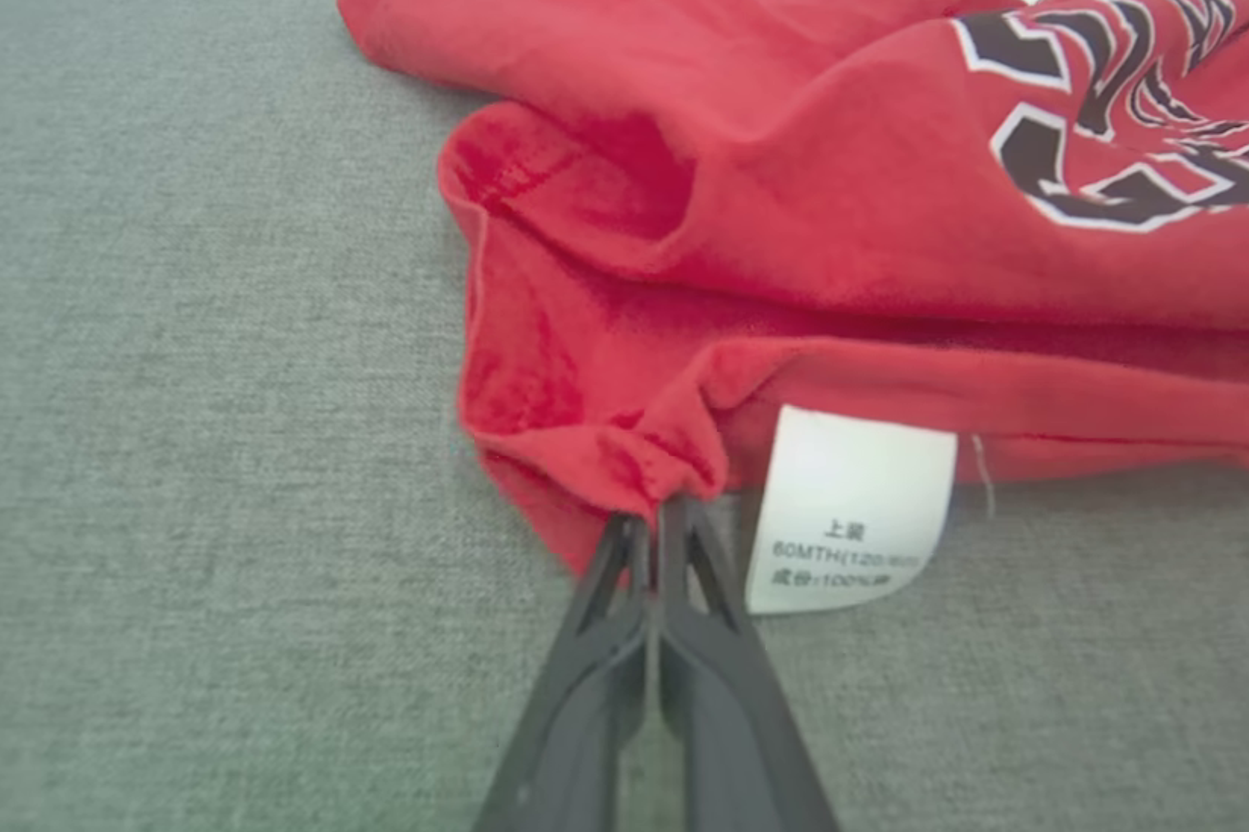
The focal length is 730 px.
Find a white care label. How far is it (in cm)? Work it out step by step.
Position in the image: (849, 505)
Endpoints: (836, 609), (869, 422)
Size in the image = sqrt((869 - 836)**2 + (609 - 422)**2) = 190 px
Real size ~ 3.0 cm
Depth = focal length * real size / size in the image = 730 * 3.0 / 190 = 11.5 cm
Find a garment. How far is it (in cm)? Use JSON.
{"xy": [885, 226], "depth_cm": 12.9}
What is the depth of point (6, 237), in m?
0.149
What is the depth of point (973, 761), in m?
0.109
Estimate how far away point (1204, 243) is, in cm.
13.3
